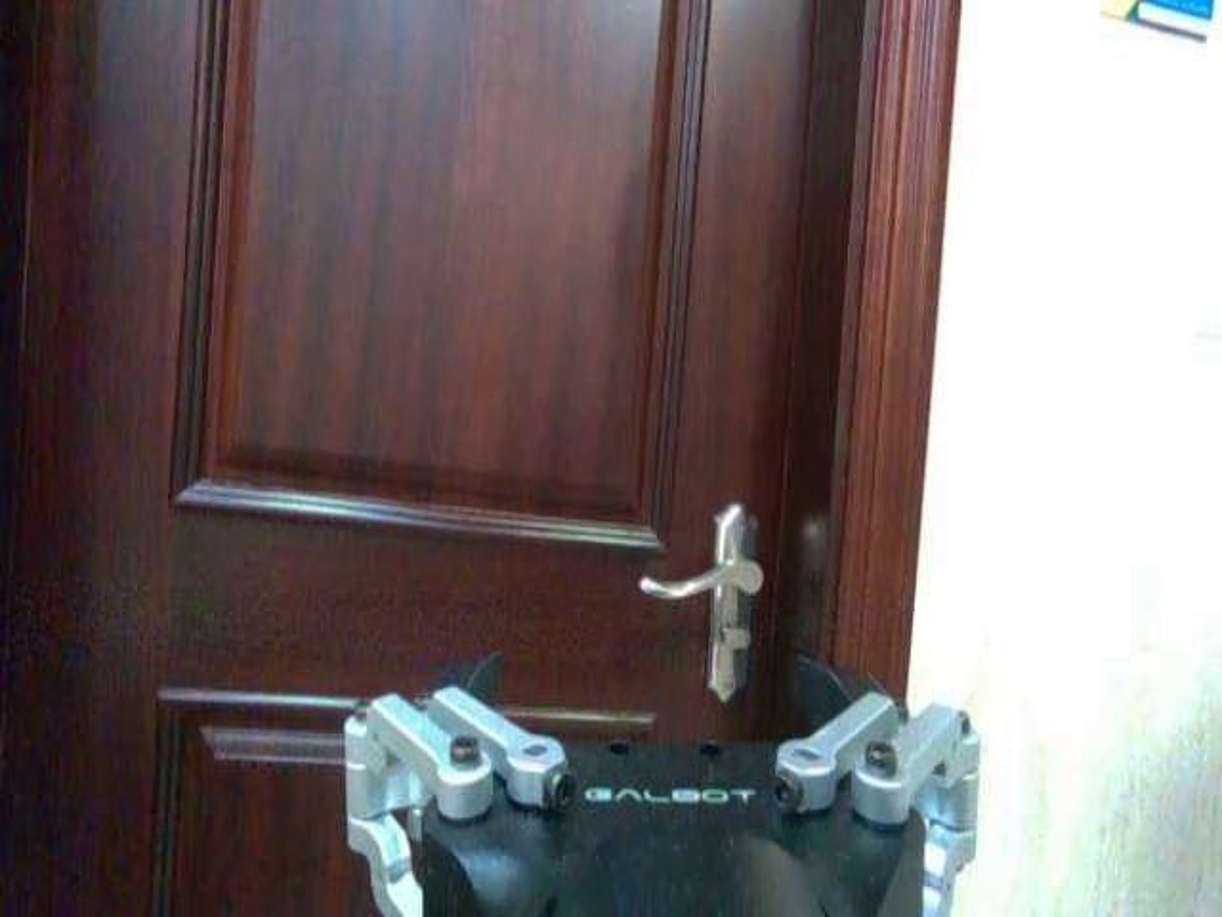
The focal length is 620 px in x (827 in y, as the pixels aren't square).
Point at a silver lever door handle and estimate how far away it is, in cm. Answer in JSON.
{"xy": [745, 574], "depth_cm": 55.9}
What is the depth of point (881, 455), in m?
0.512
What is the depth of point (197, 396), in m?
0.527
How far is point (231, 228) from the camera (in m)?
0.532
